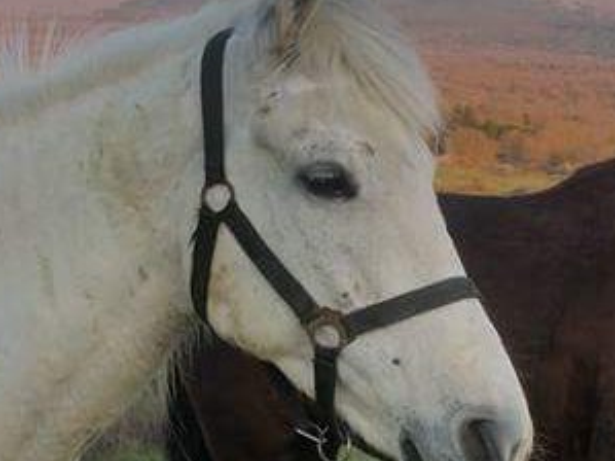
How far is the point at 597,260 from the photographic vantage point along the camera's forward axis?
369cm

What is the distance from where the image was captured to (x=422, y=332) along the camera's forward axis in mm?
1728

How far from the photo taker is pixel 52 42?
7.51 ft

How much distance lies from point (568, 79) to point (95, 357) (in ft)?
242

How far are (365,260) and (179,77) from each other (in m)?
0.45

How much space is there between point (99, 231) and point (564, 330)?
2.04 meters

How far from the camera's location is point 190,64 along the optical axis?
1.96 m

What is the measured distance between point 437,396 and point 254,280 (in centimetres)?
33

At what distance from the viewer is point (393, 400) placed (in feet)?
5.74

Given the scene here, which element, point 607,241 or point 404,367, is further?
point 607,241

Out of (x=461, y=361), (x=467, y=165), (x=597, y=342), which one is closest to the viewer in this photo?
(x=461, y=361)

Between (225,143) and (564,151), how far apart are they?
155ft

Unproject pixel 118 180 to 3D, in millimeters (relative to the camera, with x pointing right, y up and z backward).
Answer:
(-300, 81, -1959)

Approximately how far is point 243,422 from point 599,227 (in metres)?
1.32

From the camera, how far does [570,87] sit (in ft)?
224

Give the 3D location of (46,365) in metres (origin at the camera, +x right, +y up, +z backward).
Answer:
(-0.41, -0.21, -1.95)

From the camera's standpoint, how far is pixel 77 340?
196cm

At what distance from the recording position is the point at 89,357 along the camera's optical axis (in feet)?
6.45

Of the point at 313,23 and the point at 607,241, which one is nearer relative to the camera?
the point at 313,23

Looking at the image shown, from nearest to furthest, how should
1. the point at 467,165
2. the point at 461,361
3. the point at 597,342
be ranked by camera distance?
the point at 461,361
the point at 597,342
the point at 467,165

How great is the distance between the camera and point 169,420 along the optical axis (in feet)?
13.9

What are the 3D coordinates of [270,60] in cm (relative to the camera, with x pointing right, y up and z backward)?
(-6, 26, -186)

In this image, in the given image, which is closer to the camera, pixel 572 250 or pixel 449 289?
pixel 449 289
